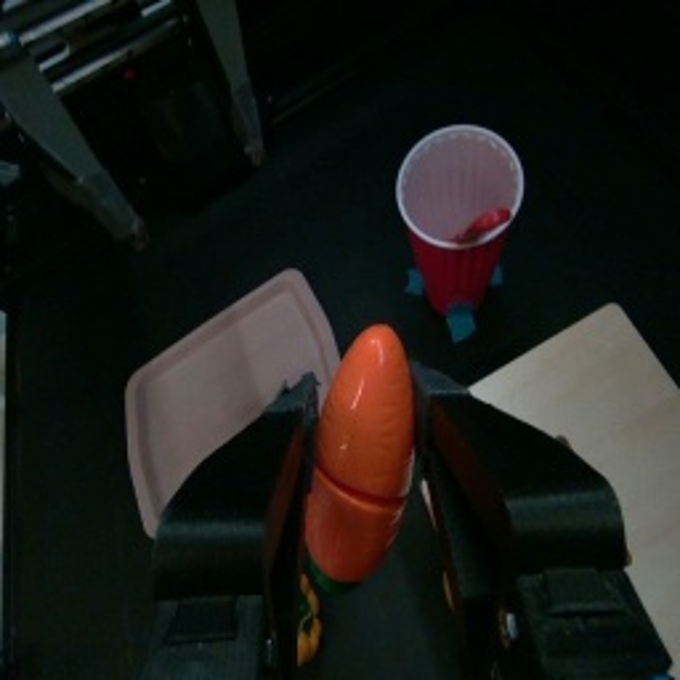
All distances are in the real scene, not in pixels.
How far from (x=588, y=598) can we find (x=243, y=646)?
5.7cm

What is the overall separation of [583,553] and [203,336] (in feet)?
1.428

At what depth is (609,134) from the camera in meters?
0.463

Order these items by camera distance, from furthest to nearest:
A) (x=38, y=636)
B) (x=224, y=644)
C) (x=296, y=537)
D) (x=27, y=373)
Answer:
1. (x=27, y=373)
2. (x=38, y=636)
3. (x=296, y=537)
4. (x=224, y=644)

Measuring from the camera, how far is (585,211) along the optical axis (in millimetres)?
428

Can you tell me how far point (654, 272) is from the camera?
385mm

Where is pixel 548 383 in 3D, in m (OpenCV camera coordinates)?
(0.130, 0.022, 0.262)

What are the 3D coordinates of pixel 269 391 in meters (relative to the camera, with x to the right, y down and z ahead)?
(-0.072, 0.040, 0.414)

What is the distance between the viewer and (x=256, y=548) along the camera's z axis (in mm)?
71

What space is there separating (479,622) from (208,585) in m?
0.066

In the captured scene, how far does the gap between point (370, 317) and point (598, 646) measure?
0.367 metres

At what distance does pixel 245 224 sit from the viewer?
52.3cm

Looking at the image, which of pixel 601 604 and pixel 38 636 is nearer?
pixel 601 604

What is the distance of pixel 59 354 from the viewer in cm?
49.5

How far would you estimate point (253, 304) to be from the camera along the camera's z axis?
0.460 m

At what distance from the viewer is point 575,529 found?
71 mm

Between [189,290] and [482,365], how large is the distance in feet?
1.097

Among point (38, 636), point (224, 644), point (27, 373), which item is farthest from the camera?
point (27, 373)

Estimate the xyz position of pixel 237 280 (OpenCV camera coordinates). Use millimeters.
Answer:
(-122, -51, 487)

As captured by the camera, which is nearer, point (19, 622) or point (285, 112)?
point (19, 622)

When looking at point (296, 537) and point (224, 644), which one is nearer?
point (224, 644)

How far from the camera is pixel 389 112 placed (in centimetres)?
55.6

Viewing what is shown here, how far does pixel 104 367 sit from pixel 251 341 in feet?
0.581
